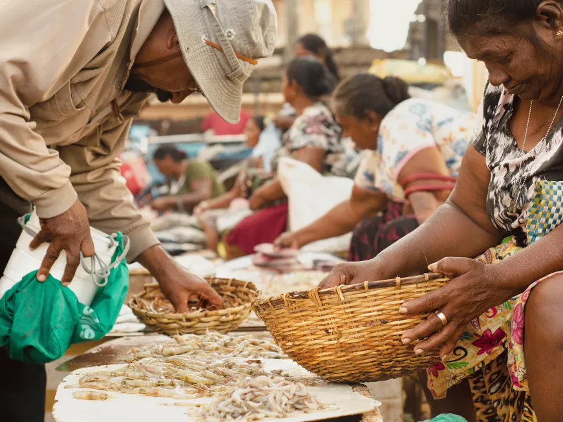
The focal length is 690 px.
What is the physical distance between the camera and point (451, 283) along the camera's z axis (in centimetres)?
157

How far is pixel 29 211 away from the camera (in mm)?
2558

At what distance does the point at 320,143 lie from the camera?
5.69 meters

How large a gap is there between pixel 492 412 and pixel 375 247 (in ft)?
6.74

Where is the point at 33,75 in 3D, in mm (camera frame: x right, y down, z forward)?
(-684, -375, 1906)

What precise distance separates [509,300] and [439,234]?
353 millimetres

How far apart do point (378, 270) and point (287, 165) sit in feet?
10.5

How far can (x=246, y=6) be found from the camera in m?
2.25

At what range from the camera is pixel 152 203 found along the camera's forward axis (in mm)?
8628

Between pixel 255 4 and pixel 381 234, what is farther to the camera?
pixel 381 234

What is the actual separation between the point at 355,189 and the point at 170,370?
264cm

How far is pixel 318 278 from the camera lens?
3964mm

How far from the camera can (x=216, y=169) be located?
1034cm

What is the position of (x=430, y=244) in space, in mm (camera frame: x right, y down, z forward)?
(459, 104, 2110)

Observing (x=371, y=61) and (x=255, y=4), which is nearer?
(x=255, y=4)

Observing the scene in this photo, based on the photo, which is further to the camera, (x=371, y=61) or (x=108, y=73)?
(x=371, y=61)

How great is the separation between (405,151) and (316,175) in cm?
148

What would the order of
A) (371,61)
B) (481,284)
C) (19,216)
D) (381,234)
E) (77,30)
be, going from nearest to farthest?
1. (481,284)
2. (77,30)
3. (19,216)
4. (381,234)
5. (371,61)

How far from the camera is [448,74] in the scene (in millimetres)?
7118

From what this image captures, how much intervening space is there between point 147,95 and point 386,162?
1670 millimetres

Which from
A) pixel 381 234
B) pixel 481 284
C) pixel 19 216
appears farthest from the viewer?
pixel 381 234

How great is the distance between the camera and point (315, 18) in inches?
914

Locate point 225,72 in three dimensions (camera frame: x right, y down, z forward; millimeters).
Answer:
(-188, -470, 2324)
